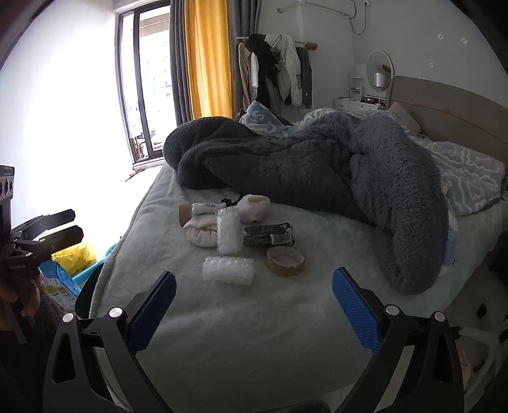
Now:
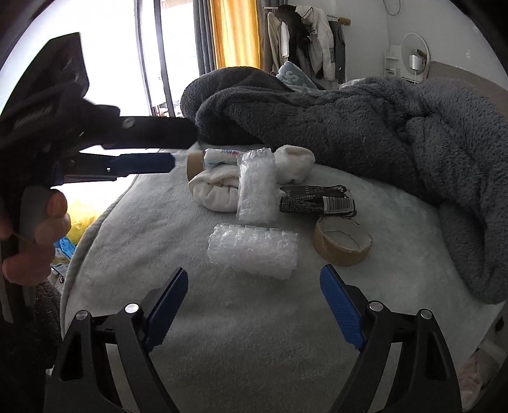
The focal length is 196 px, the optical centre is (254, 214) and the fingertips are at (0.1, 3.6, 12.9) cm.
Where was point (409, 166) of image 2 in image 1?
[348, 197]
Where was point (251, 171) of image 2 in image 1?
[224, 221]
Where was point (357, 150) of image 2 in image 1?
[304, 190]
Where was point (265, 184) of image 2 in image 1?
[233, 229]
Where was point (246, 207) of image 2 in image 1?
[223, 244]
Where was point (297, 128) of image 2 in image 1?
[258, 176]
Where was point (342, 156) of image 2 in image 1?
[293, 196]
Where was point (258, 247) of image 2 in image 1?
[231, 268]
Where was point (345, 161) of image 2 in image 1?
[296, 199]
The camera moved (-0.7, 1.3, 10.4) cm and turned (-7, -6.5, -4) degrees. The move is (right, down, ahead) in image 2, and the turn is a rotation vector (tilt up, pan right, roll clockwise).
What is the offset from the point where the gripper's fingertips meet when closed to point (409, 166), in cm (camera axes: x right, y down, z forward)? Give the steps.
In image 1: (348, 197)
Lens distortion: too large to triangulate
Depth ≈ 21.5 cm
Right of the camera ≈ 23.0 cm
Down from the camera ≈ -7.1 cm
Offset = (right, down, depth) - fingertips = (23.0, -7.1, 21.5) - (0.1, 3.6, 12.9) = (22.9, -10.7, 8.6) cm
Is that point where the fingertips would close? no
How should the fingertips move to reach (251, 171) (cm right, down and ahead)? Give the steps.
In image 1: (224, 221)
Lens distortion: small
Corrected for the turn = (224, 221) rotated by (7, 6.5, 4) degrees = (247, 196)
Disparity in y = 196 - 171 = 25 px
Pixels from centre = 196 - 214 = -18 px
Depth = (focal length * move down - pixels from centre * move ahead) / disparity = (196 * 1.3 - (-18) * 10.4) / 25 = (254.8 - (-187.2)) / 25 = 442 / 25 = 17.7 cm
Right of the camera = (x - centre x) * depth / focal length = (251 - 254) * 17.7 / 196 = -0.3 cm
Down from the camera = (y - centre y) * depth / focal length = (171 - 214) * 17.7 / 196 = -3.9 cm
Offset = (right, down, depth) - fingertips = (-0.3, -3.9, 17.7) - (0.1, 3.6, 12.9) = (-0.4, -7.5, 4.8) cm
Is that point where the fingertips would close? no
